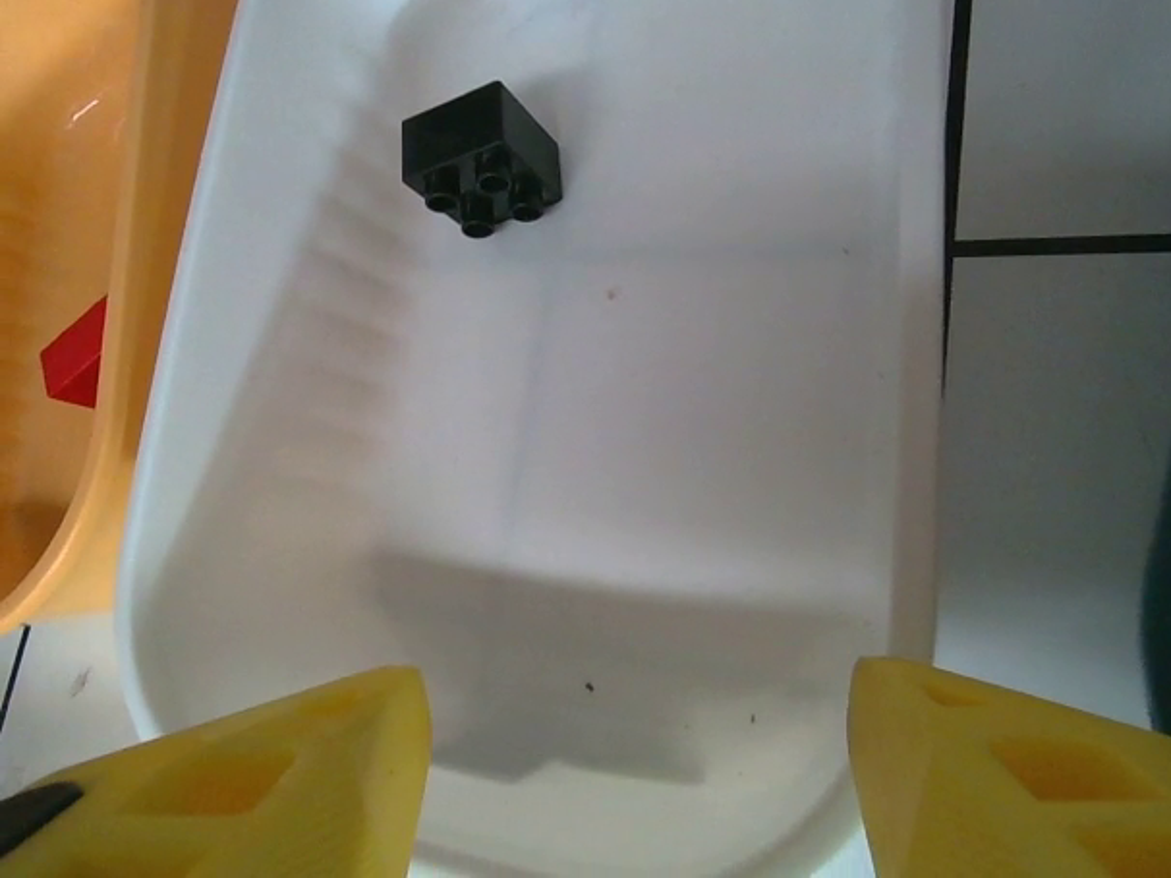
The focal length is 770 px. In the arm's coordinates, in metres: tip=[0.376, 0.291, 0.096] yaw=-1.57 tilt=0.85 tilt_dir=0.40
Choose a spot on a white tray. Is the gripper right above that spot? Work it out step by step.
White tray: pixel (638, 434)
Going straight down, the gripper lands at: (785, 683)
Error right in the picture ≈ -0.031 m
Error up in the picture ≈ 0.058 m
Picture right, in the arm's axes = (cos(yaw), sin(yaw)) = (cos(-1.57), sin(-1.57)) = (0.001, -1.000)
Picture up, in the arm's axes = (-sin(yaw), cos(yaw)) = (1.000, 0.001)
Move = error right × picture right + error up × picture up = -0.031 × (0.001, -1.000) + 0.058 × (1.000, 0.001) = (0.058, 0.031) m
Target = tip + move = (0.376, 0.291) + (0.058, 0.031) = (0.434, 0.322) m
Length of the move = √(0.058² + 0.031²) = 0.066 m
Lined up (within 0.02 m)? 0.066 ≥ 0.02, so no
